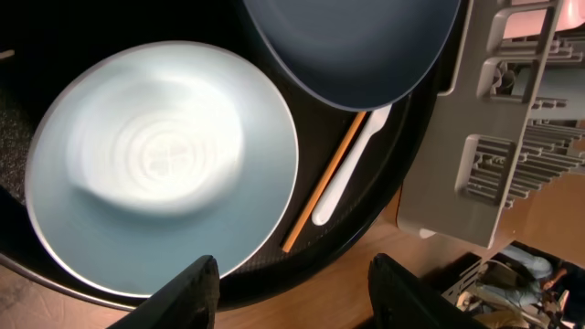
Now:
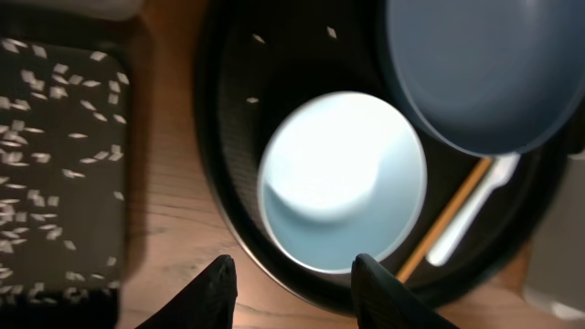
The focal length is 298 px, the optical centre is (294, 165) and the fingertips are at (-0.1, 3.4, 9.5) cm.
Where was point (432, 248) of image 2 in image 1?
[317, 208]
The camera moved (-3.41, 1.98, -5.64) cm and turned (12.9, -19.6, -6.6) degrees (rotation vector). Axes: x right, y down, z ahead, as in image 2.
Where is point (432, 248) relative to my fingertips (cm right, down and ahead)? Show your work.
Match in image 1: (317, 208)
Lens distortion: small
Corrected for the turn = (317, 208) rotated by (-12.9, 19.6, 6.6) degrees = (422, 297)
Shift in y = 297 − 248 = 49 px
Pixels from centre = 297 − 165 = 132 px
Depth = (focal length × move down − pixels from centre × move ahead) / shift = (298 × 1.98 − 132 × (-5.64)) / 49 = (590.04 − (-744.48)) / 49 = 1334.52 / 49 = 27.2 cm
Right of the camera ≈ 12.7 cm
Down from the camera ≈ 7.6 cm
From the fingertips = (right, down, depth) − fingertips = (12.7, 7.6, 27.2) − (-0.1, 3.4, 9.5) = (12.8, 4.2, 17.7) cm
Would the fingertips close on that exact spot? no
